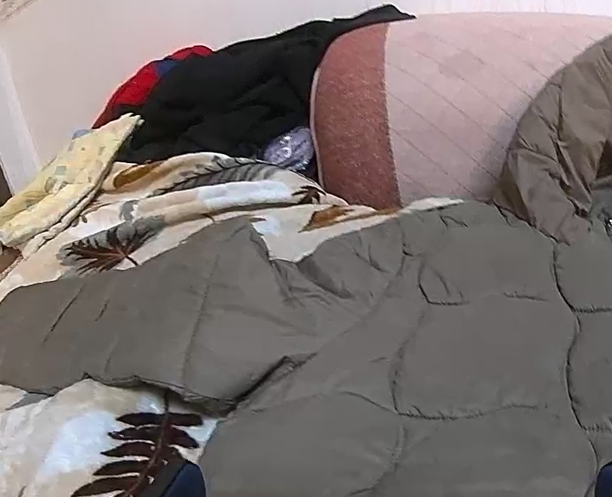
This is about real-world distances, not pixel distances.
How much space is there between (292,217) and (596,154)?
0.314 meters

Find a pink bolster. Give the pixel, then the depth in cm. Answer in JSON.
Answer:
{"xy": [480, 104], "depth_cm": 47.0}

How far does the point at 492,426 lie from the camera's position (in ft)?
0.647

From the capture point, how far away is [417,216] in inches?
15.73

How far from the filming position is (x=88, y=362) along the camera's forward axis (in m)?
0.307

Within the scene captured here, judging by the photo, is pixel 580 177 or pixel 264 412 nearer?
pixel 264 412

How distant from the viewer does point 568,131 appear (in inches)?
13.59

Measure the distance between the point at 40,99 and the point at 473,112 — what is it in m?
0.975

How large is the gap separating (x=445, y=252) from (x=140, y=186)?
455 millimetres

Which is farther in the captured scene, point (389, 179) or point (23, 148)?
point (23, 148)

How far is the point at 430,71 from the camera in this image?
49.5 cm

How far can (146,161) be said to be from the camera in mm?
652

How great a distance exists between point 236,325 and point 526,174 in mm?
260

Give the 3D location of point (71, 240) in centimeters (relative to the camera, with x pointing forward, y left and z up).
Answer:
(58.2, 32.5, 2.3)

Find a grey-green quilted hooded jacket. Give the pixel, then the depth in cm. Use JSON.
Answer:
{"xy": [480, 397], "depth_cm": 21.5}

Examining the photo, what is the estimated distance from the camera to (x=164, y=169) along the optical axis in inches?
23.97

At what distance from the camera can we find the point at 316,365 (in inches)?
10.20

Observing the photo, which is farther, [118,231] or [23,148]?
[23,148]

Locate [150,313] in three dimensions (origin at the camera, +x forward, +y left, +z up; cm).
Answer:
(30.4, 10.8, -4.0)
